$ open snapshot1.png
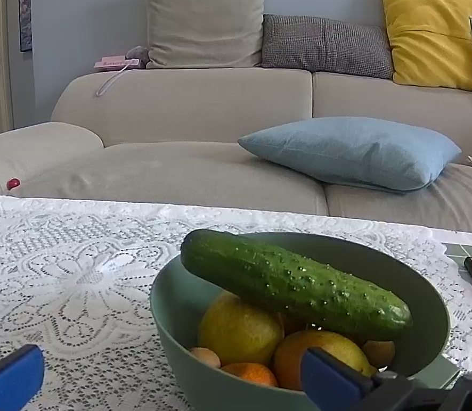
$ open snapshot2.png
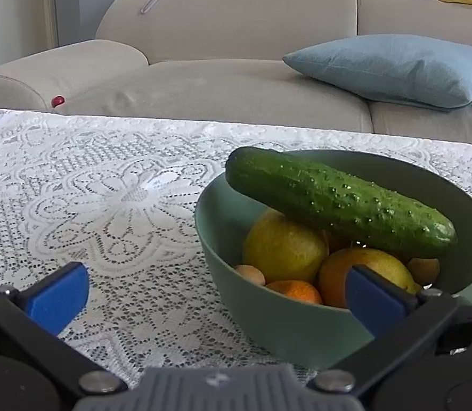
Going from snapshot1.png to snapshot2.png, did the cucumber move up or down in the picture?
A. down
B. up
B
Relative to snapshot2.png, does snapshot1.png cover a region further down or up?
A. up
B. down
A
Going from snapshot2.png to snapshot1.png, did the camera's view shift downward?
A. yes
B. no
B
